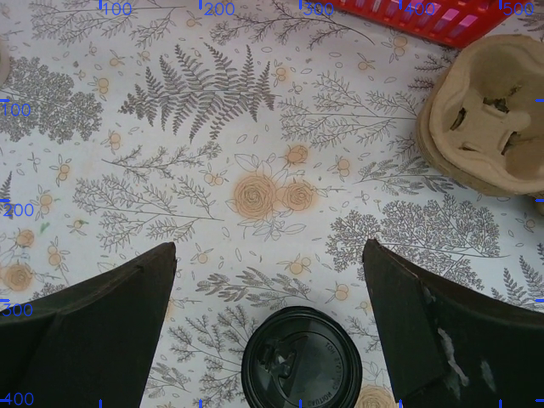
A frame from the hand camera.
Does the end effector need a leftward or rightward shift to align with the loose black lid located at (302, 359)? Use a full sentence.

Relative to the end effector, the loose black lid located at (302, 359) falls on the right.

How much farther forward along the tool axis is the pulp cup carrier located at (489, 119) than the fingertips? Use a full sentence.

Along where the gripper points, the separation between its tips and the pulp cup carrier located at (489, 119) is 15.6 cm.

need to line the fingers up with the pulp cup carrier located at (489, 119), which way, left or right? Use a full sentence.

Relative to the gripper, the pulp cup carrier located at (489, 119) is on the right.

